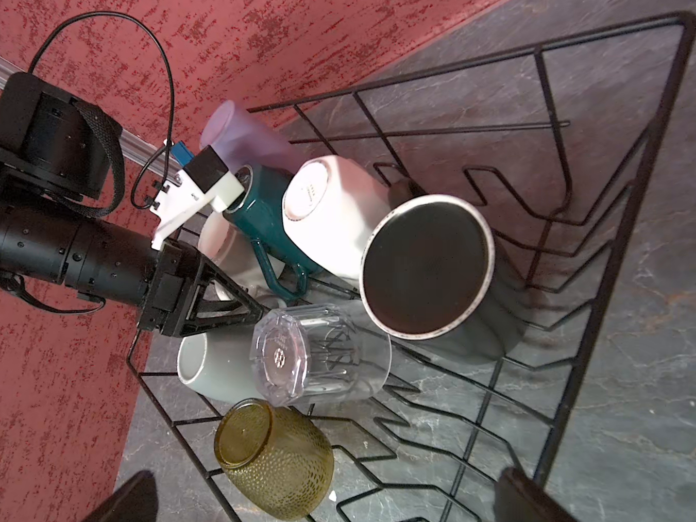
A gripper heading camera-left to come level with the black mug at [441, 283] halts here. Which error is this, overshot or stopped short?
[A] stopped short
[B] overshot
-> B
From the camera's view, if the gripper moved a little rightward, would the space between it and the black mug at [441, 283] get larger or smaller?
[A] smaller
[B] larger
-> A
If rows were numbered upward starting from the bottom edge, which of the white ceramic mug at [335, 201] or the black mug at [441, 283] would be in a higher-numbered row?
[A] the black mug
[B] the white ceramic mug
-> B
